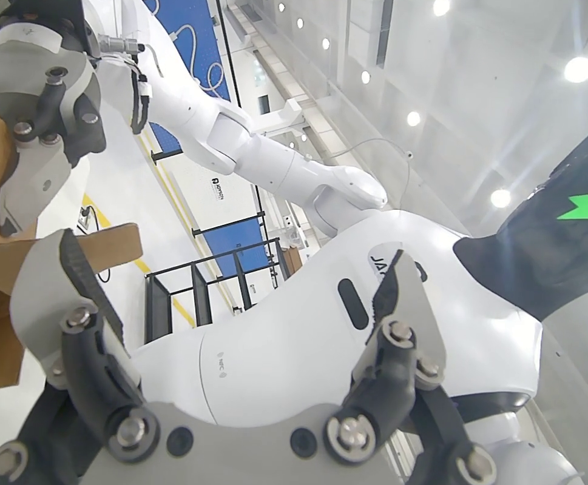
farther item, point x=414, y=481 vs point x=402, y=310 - Point x=402, y=310
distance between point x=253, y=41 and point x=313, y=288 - 701.3 cm
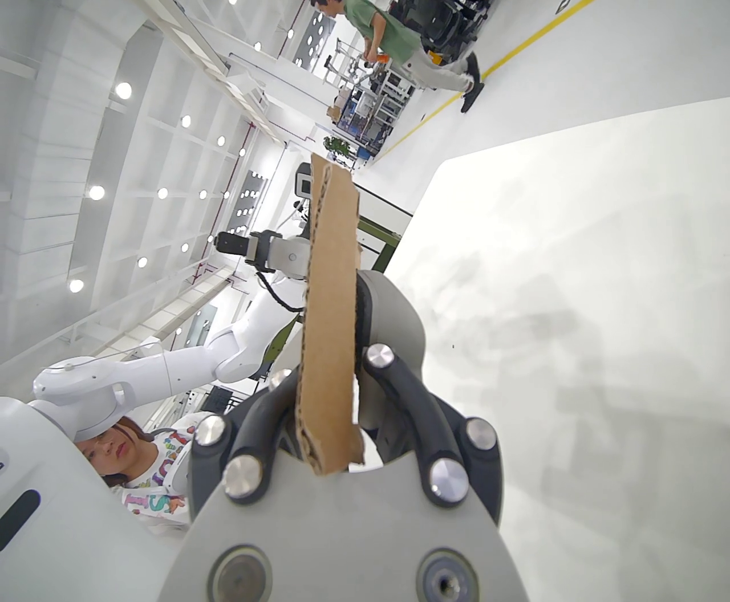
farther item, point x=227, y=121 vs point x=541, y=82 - Point x=227, y=121
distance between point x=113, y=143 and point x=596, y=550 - 572.3 cm
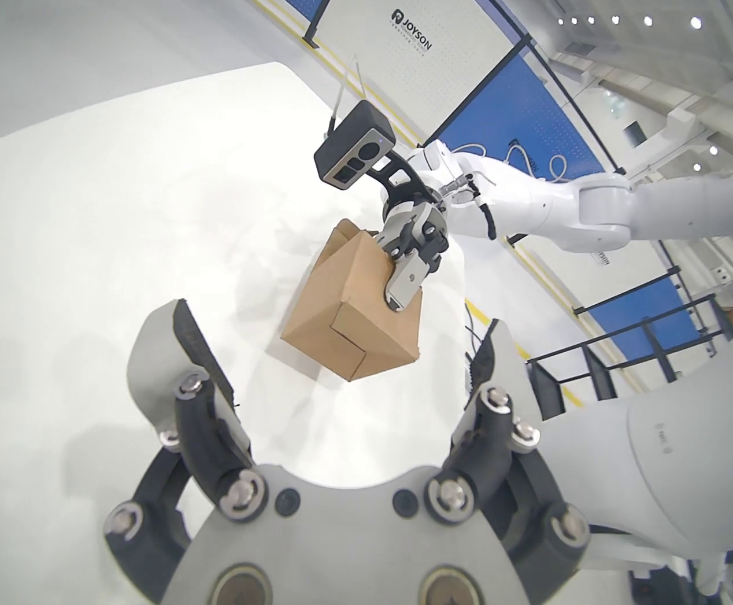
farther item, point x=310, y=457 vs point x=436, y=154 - Point x=436, y=154
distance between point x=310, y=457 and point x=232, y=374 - 10.0 cm
